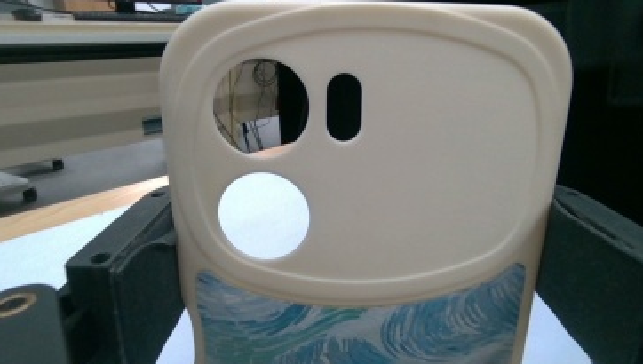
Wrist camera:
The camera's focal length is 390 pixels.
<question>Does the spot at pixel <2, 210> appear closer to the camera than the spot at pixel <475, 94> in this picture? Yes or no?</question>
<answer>No.</answer>
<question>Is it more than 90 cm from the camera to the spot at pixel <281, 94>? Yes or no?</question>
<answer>Yes.</answer>
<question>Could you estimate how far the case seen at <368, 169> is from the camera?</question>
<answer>7.6 cm.</answer>
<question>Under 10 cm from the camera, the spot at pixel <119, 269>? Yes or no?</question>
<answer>Yes.</answer>
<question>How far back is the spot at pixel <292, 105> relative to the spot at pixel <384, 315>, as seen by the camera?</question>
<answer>148.3 cm.</answer>
